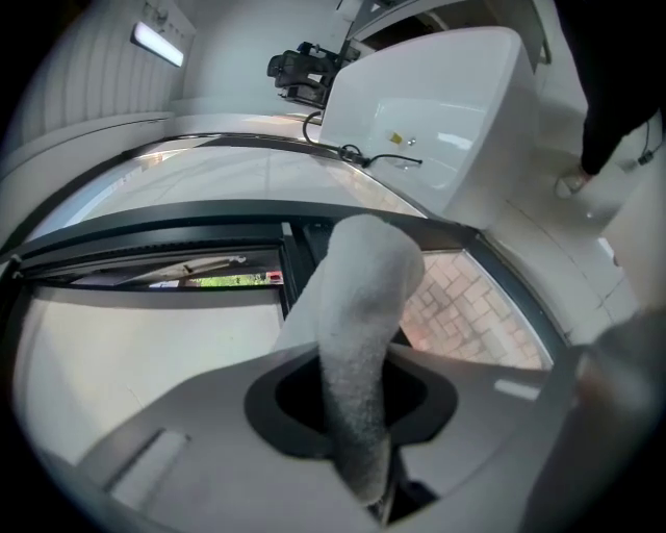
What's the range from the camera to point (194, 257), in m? 0.176 metres
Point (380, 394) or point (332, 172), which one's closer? point (380, 394)
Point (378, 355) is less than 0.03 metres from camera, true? no
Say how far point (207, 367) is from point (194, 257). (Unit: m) 0.154 metres
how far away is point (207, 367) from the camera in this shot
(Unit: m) 0.154 metres
